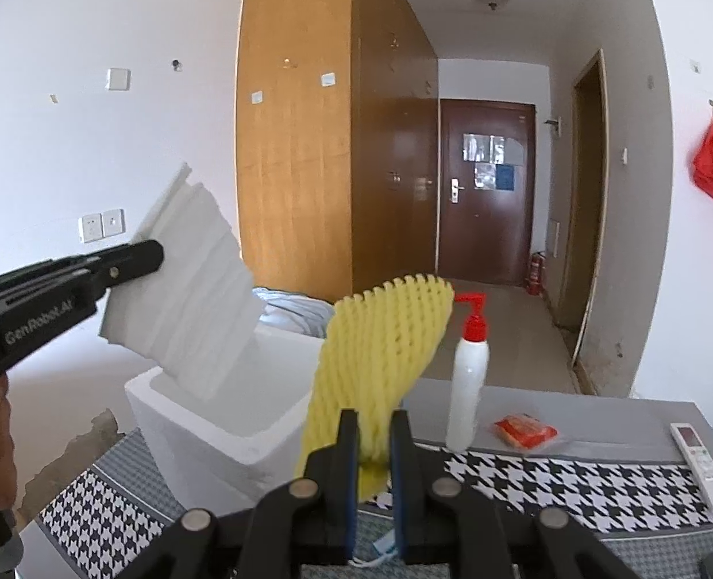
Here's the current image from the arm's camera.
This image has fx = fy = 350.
Seen from the camera, the point at column 213, row 446 lies at a depth of 0.2 m.
The point at column 632, row 255 has a depth from the camera of 1.2 m.
Between the point at column 499, row 302 and the point at column 227, row 117, the one lying at greater depth is the point at column 499, row 302.
As the crow flies, the point at column 212, row 87 to the point at column 227, row 117 is 0.2 m.
Looking at the point at column 110, row 469 and the point at column 212, row 87, the camera sits closer to the point at column 110, row 469.
The distance from the camera to the point at column 316, row 193 is 1.5 m.
